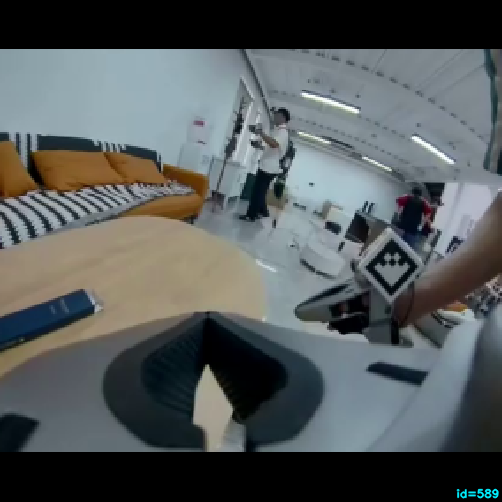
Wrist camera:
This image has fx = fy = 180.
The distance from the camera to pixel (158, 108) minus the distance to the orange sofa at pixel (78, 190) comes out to 0.64 m.
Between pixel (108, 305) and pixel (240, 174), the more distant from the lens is pixel (240, 174).
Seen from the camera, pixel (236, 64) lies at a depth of 2.08 m.
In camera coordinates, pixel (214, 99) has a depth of 2.01 m.
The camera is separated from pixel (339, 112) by 3.53 m.
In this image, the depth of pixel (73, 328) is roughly 0.17 m.
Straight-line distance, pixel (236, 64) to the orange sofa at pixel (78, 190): 3.19 m.
